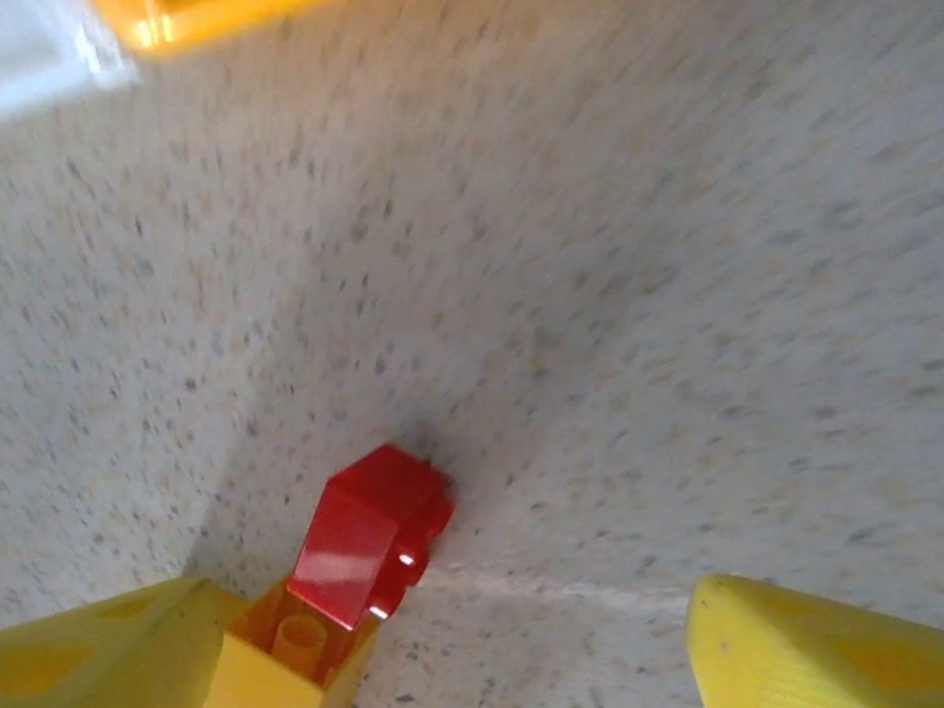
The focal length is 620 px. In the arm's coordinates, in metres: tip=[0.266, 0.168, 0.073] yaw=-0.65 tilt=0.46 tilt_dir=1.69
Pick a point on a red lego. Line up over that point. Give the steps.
Red lego: pixel (379, 515)
Spot straight below the gripper: (534, 486)
Error right in the image ≈ -0.027 m
Error up in the image ≈ 0.001 m
Image right, in the arm's axes = (cos(yaw), sin(yaw)) = (cos(-0.65), sin(-0.65)) = (0.796, -0.605)
Image up, in the arm's axes = (-sin(yaw), cos(yaw)) = (0.605, 0.796)
Move = error right * image right + error up * image up = -0.027 * (0.796, -0.605) + 0.001 * (0.605, 0.796) = (-0.021, 0.017) m
Goal = tip + move = (0.266, 0.168) + (-0.021, 0.017) = (0.245, 0.185) m
Distance to move = sqrt((-0.021)^2 + 0.017^2) = 0.027 m
Lined up before the move (within 0.02 m)? 0.027 >= 0.02, so no
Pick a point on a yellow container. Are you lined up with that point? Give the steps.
Yellow container: pixel (154, 25)
Spot straight below the gripper: (534, 486)
Error right in the image ≈ -0.071 m
Error up in the image ≈ 0.104 m
Image right, in the arm's axes = (cos(yaw), sin(yaw)) = (cos(-0.65), sin(-0.65)) = (0.796, -0.605)
Image up, in the arm's axes = (-sin(yaw), cos(yaw)) = (0.605, 0.796)
Move = error right * image right + error up * image up = -0.071 * (0.796, -0.605) + 0.104 * (0.605, 0.796) = (0.006, 0.126) m
Goal = tip + move = (0.266, 0.168) + (0.006, 0.126) = (0.272, 0.294) m
Distance to move = sqrt(0.006^2 + 0.126^2) = 0.126 m
Lined up (within 0.02 m)? 0.126 >= 0.02, so no
